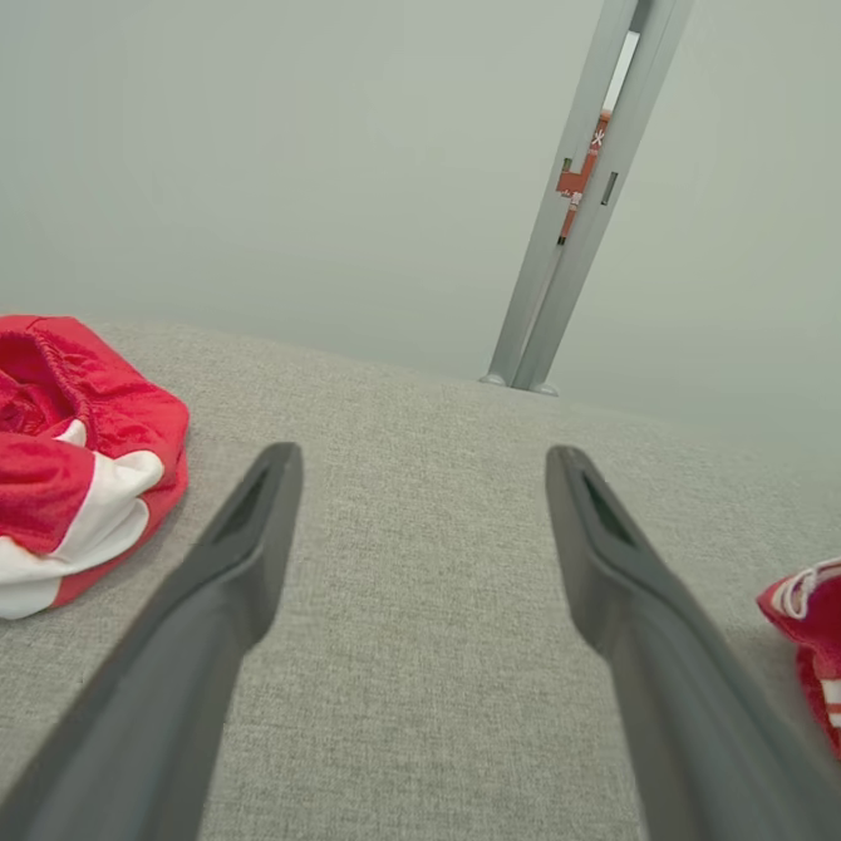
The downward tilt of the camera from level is 32°.
